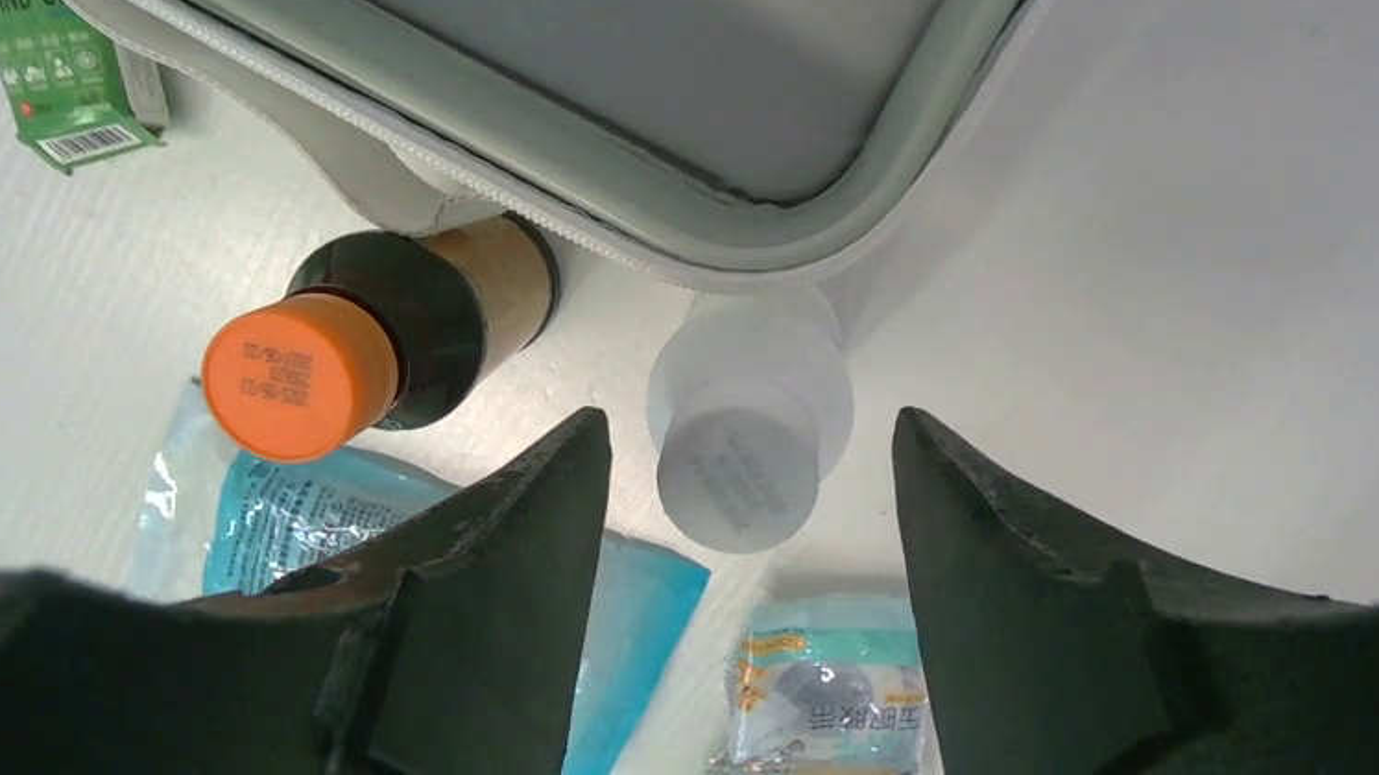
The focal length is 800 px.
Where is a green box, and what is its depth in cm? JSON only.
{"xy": [87, 100], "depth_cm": 20.5}
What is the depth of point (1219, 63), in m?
0.208
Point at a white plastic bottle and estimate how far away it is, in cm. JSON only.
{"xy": [750, 382], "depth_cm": 14.4}
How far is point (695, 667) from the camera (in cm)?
26.1
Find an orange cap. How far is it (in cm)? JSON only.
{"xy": [299, 358], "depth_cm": 13.5}
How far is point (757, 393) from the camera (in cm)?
14.2
